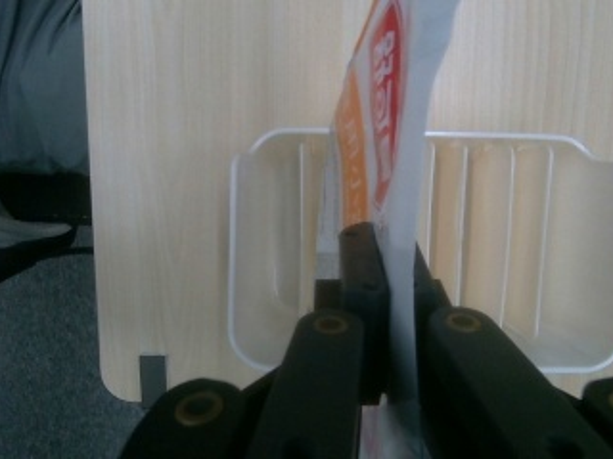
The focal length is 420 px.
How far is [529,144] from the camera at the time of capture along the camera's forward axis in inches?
10.54

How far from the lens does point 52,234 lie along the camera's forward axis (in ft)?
1.58

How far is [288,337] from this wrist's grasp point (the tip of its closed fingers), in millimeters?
211

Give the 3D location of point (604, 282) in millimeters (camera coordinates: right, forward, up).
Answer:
(191, 253, -34)

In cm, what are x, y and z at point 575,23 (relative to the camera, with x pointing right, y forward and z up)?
(20.0, 29.5, 15.3)

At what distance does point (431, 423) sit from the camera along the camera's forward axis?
0.228 feet

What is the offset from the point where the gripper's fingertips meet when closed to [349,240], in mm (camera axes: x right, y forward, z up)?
(-6, -8, 6)

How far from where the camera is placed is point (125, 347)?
34.7cm

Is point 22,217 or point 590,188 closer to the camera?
point 590,188

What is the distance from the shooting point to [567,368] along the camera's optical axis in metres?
0.24

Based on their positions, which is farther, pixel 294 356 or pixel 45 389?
pixel 45 389

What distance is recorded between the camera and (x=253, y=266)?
32.2 centimetres

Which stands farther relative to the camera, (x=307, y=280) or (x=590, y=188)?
(x=307, y=280)

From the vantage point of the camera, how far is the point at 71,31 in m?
0.38

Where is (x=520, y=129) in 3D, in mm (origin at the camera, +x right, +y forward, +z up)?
(164, 308, 77)

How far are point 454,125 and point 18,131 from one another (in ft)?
1.28

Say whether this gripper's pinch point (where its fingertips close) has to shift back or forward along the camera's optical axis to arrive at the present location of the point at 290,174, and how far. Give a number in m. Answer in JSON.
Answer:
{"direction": "forward", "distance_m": 0.208}

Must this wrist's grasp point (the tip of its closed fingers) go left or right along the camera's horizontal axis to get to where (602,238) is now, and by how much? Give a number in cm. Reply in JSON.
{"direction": "right", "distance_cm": 17.3}

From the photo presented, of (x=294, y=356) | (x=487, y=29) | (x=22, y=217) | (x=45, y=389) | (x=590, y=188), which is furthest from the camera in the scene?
(x=45, y=389)

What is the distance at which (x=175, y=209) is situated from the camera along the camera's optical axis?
1.077 ft

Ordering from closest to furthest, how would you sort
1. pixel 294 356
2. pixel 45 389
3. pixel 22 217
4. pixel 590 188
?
pixel 294 356, pixel 590 188, pixel 22 217, pixel 45 389

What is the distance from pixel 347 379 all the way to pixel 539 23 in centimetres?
33.8

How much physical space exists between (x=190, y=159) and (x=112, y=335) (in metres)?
0.16

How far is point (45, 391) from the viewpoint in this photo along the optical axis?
1.09m

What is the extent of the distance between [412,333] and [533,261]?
11.38 inches

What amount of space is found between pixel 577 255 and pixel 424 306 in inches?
10.56

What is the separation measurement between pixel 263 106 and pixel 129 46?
106 millimetres
